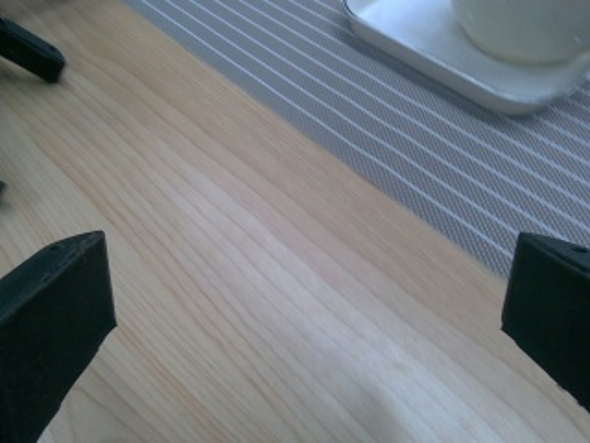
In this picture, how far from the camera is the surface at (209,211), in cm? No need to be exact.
Its depth is about 20 centimetres.
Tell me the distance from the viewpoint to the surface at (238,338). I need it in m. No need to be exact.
About 0.17 metres.
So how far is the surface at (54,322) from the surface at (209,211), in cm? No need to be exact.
Somewhere around 14 centimetres.
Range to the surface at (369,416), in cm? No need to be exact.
The camera is 16 centimetres from the surface at (369,416).
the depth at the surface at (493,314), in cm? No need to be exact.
About 18 centimetres.
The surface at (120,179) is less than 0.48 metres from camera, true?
yes
